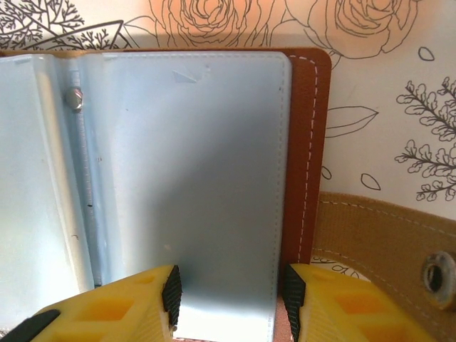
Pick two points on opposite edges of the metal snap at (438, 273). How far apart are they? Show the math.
True span ≈ 1.2 cm
Endpoints: (438, 251), (438, 308)
Span in the image = 308 - 251 = 57 px
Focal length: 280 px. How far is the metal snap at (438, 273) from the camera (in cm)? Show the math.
Distance = focal length * true span / span in the image = 280 * 1.2 / 57 = 5.9 cm
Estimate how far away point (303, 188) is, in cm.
8.1
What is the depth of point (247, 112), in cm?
7.6
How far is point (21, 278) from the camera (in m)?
0.101
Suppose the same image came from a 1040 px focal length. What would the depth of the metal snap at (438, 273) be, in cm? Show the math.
Distance = focal length * true span / span in the image = 1040 * 1.2 / 57 = 21.9 cm
